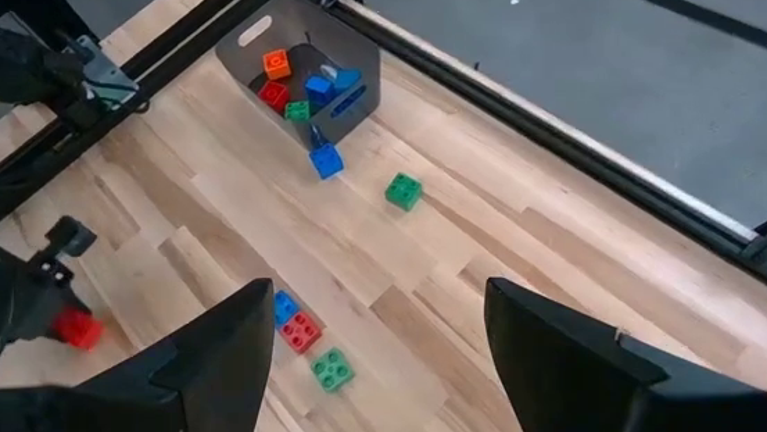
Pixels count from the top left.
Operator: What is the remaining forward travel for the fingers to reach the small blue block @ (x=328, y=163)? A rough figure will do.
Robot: 17 in
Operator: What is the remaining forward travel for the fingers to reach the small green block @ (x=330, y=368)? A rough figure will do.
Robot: 11 in
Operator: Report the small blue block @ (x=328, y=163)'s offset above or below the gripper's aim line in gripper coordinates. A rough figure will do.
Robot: down 3 in
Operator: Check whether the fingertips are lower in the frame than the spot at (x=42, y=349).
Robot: no
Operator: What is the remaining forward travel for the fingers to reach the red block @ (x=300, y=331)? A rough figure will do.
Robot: 12 in
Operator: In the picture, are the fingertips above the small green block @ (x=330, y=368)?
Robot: yes
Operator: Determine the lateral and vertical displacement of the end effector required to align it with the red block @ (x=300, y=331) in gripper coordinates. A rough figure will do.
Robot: left 2 in, down 9 in
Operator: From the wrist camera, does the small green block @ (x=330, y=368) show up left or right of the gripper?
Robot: left
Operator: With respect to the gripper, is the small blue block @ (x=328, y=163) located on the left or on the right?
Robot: left
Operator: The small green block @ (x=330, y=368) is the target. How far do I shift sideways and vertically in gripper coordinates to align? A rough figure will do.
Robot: left 1 in, down 9 in
